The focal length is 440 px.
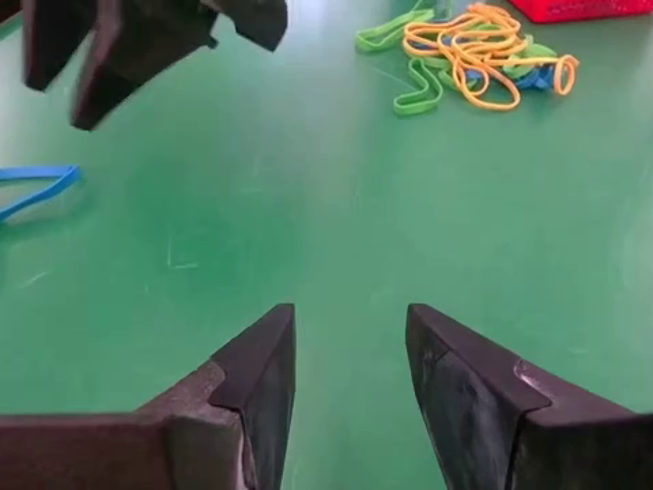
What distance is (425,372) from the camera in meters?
0.093

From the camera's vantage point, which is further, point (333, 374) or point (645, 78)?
point (645, 78)

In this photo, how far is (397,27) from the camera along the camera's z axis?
370 millimetres

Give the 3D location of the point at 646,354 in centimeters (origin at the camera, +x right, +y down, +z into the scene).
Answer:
(13.5, 4.6, 18.9)

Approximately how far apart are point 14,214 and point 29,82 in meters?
0.071

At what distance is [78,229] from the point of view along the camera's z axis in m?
0.226

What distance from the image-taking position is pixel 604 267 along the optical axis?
0.720 feet

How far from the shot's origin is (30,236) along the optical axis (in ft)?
0.731

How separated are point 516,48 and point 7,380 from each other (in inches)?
14.45

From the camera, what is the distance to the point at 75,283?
204 mm

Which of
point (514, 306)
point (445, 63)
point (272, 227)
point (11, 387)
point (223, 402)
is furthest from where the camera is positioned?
point (445, 63)

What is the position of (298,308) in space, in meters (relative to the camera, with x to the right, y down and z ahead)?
(-0.013, 0.029, 0.199)

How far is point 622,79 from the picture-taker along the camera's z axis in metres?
0.336

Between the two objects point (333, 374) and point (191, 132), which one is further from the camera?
point (191, 132)

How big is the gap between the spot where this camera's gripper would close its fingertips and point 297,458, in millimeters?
76

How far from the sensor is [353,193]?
0.248 metres

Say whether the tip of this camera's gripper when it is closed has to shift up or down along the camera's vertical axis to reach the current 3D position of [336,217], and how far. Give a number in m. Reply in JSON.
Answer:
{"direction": "up", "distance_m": 0.035}

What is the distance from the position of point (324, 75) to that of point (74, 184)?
19.0cm

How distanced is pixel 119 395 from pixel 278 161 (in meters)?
0.155

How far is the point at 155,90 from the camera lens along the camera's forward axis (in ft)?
1.028

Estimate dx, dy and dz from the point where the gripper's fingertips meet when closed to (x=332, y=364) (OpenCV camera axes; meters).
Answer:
(-0.004, 0.029, 0.072)

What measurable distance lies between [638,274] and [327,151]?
17.6 cm

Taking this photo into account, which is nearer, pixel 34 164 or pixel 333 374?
pixel 333 374

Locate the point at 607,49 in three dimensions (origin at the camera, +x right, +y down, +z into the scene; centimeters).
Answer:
(22.9, -15.9, 36.6)

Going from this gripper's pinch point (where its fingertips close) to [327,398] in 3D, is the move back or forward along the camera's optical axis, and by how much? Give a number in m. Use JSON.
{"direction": "forward", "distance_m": 0.063}

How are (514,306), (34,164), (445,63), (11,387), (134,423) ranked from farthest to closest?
(445,63) → (34,164) → (514,306) → (11,387) → (134,423)

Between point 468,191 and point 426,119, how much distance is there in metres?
0.071
